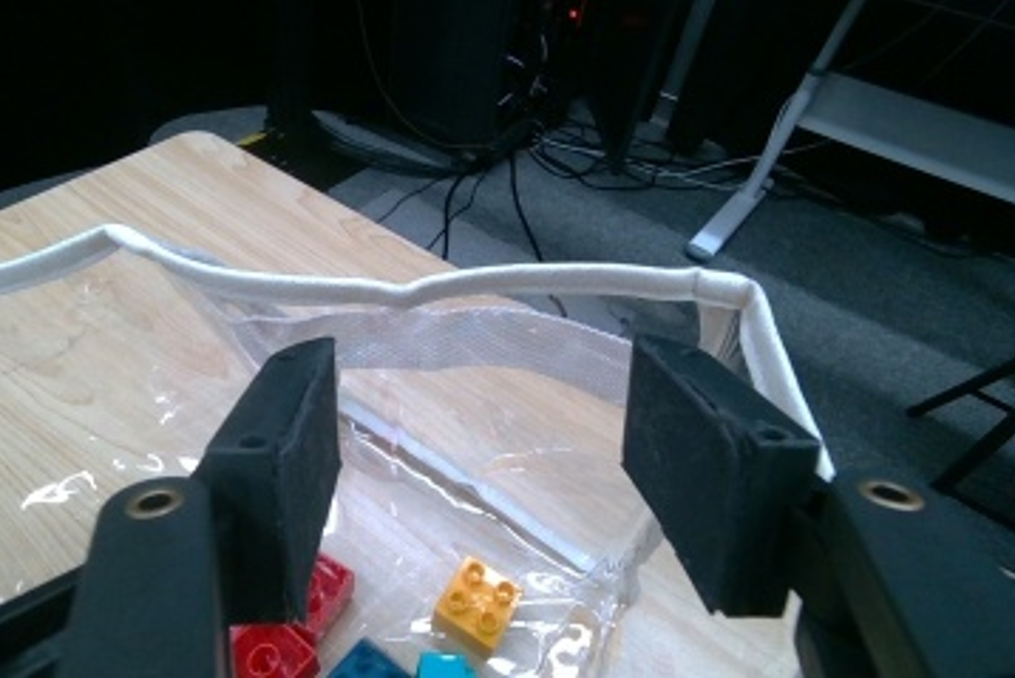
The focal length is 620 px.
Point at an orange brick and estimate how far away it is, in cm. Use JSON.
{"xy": [477, 599], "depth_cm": 28.3}
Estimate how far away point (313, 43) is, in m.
1.476
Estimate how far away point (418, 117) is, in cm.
159.9
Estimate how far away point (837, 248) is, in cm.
167.2
